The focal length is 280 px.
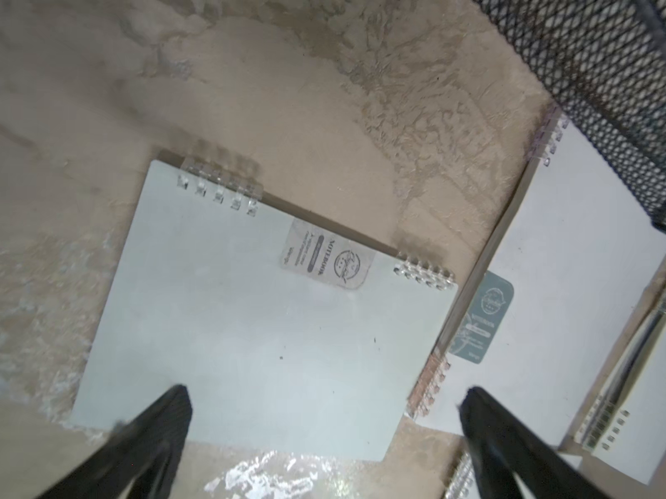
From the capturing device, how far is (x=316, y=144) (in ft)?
0.554

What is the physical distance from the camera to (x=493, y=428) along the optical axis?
0.270 feet

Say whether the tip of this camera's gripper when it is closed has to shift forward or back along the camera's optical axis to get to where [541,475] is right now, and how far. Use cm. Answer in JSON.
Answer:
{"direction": "back", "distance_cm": 3.1}

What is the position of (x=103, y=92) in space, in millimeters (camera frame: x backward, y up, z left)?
(-134, 72, 113)

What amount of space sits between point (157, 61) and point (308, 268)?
0.130m

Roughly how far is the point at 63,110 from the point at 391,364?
0.240 m

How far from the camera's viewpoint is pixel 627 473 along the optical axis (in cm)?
35.6

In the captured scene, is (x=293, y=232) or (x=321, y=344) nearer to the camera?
(x=293, y=232)

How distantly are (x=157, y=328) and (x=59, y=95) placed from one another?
119 millimetres

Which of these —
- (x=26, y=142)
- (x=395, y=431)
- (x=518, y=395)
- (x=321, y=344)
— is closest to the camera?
(x=26, y=142)

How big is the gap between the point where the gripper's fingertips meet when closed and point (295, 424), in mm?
127

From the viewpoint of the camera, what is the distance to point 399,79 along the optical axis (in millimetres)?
177

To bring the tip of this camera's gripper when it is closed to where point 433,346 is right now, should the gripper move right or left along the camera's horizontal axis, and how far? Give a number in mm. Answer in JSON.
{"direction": "right", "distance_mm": 80}

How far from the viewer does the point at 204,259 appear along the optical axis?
0.160 m

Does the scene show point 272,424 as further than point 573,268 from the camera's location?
No

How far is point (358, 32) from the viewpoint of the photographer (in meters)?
0.164

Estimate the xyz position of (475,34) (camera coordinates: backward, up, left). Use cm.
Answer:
(-18.7, 13.7, -9.7)

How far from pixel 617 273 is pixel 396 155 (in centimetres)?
25.7

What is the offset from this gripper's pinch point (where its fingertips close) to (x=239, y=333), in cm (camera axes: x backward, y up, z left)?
(-7.8, -0.1, 5.8)

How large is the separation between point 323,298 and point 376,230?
0.056 metres

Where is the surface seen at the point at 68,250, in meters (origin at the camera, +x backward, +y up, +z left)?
(-0.143, 0.000, 0.137)

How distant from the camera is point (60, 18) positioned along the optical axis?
0.124m

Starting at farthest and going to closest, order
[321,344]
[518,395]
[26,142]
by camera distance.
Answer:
[518,395] > [321,344] > [26,142]

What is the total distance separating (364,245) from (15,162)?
0.604 ft

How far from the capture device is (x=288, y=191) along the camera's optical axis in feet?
0.554

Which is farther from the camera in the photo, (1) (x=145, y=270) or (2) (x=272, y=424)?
(2) (x=272, y=424)

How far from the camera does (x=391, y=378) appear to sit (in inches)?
8.51
